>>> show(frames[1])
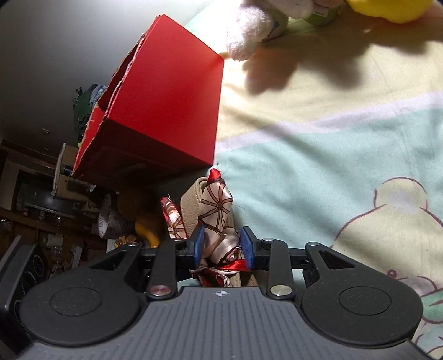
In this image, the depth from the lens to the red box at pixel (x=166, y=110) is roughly 20.0 cm.
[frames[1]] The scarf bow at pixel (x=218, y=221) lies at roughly 13.3 cm from the camera.
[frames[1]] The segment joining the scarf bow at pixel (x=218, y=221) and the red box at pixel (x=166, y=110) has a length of 13.1 cm.
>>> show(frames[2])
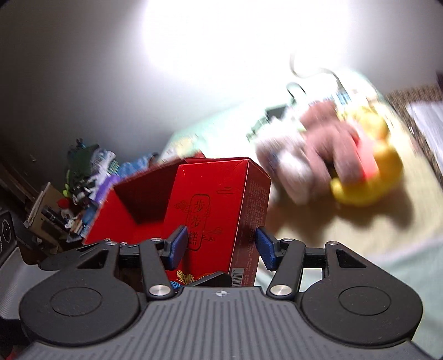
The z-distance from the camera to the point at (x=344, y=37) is 44.9 cm.
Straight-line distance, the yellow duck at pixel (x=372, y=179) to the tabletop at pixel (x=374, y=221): 7.2 cm.
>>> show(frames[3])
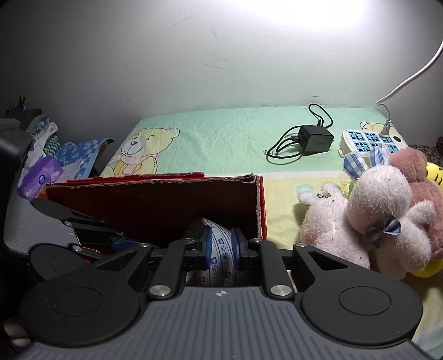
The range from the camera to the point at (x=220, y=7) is 37.0 cm.
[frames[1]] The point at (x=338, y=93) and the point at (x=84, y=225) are 411.6 cm apart.
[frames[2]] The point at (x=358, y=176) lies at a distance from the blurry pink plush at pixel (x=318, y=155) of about 6.2 cm.
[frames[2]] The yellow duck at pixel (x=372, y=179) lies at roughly 22.1 cm from the camera.
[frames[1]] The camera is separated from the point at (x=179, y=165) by 24.3 cm.
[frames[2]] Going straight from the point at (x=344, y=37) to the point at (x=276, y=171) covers 55.9 cm.
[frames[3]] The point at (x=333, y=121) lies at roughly 47.0 cm from the camera.
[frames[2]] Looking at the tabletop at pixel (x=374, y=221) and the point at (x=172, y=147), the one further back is the point at (x=172, y=147).
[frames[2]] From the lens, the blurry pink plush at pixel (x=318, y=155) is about 25.1 cm away.
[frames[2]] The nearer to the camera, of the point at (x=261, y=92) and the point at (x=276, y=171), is the point at (x=276, y=171).
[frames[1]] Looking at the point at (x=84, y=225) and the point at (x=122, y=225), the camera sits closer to the point at (x=122, y=225).
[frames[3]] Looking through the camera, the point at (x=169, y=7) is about 37.0 cm away.
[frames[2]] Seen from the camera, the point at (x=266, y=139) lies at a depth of 29.0 cm.
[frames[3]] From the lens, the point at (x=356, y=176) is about 22.2 cm away.
